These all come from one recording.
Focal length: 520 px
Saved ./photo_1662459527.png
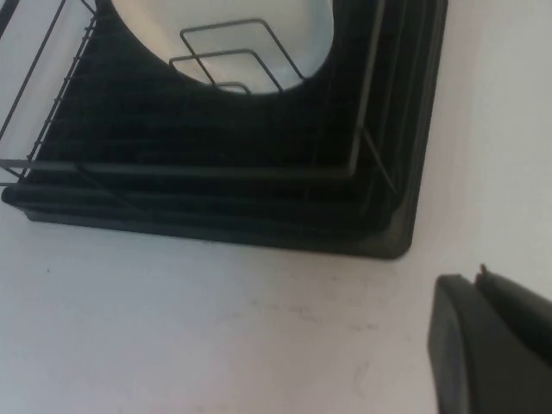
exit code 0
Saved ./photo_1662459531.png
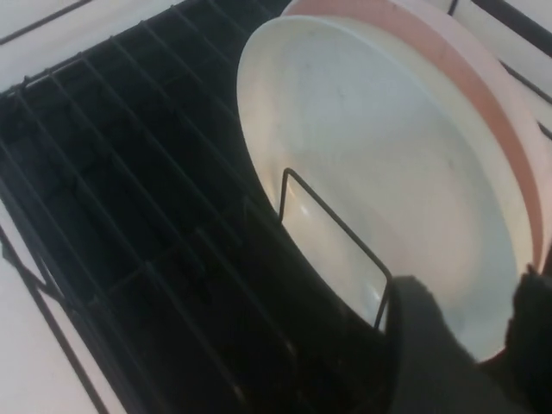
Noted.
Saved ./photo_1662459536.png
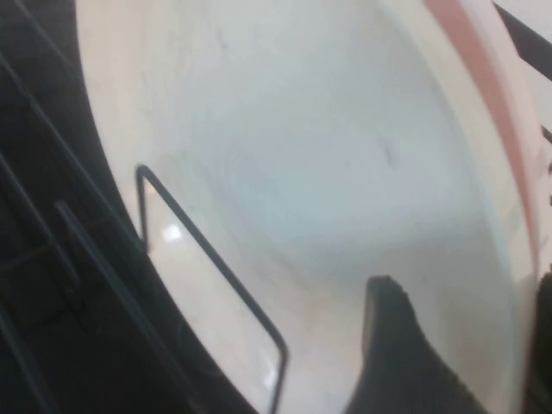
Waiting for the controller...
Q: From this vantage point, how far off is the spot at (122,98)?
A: 20.1 cm
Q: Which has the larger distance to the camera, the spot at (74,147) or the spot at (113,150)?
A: the spot at (74,147)
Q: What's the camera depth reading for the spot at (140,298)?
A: 23.9 cm
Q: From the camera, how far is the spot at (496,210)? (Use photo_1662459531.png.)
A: 19.8 cm
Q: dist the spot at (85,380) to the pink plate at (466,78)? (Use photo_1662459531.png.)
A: 28.6 cm
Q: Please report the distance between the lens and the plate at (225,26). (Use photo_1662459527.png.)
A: 43.7 cm
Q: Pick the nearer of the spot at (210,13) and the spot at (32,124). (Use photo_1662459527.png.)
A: the spot at (210,13)
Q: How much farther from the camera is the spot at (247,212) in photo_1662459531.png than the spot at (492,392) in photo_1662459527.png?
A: 28.5 cm
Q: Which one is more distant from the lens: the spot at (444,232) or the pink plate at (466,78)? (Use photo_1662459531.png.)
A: the spot at (444,232)
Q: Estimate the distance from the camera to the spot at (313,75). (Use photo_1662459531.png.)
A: 24.7 cm
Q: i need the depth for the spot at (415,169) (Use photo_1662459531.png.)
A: 23.4 cm
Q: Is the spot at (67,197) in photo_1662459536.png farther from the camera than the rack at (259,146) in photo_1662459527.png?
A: no
